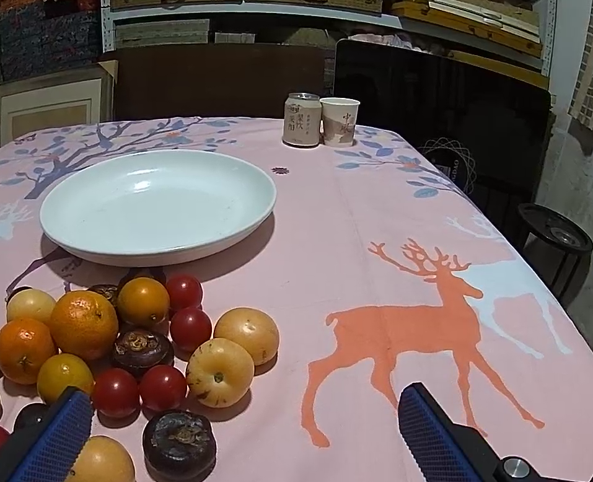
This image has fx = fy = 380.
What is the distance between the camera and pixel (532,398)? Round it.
roughly 9 inches
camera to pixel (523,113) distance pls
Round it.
roughly 54 inches
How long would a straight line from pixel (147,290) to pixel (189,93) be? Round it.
roughly 53 inches
